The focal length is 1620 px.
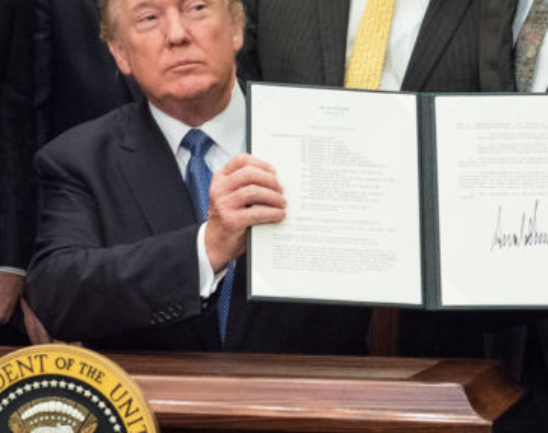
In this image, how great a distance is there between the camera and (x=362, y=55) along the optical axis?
11.0 ft

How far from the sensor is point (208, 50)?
2758mm

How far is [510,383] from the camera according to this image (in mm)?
2524

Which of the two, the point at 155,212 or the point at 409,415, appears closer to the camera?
the point at 409,415

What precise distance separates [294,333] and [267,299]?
0.44 meters

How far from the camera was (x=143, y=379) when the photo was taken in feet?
7.22

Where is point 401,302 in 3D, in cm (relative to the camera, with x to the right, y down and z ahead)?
(19, 13, 242)

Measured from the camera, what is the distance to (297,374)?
231 centimetres

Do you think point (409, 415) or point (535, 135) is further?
point (535, 135)

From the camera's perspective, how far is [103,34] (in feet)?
9.52

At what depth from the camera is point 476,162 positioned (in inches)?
98.8

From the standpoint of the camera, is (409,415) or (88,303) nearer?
(409,415)

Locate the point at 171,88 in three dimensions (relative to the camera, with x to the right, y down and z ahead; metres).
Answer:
(-0.17, -0.22, 2.77)

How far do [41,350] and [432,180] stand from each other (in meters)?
0.69

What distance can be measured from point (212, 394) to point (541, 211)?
2.11ft

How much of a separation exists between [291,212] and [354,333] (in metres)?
0.52

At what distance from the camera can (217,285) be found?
8.95 feet

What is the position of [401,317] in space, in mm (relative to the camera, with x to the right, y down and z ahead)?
(253, 199, 3250)

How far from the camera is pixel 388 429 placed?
7.05 feet

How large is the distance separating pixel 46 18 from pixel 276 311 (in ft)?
4.27

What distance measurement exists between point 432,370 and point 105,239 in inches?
26.3
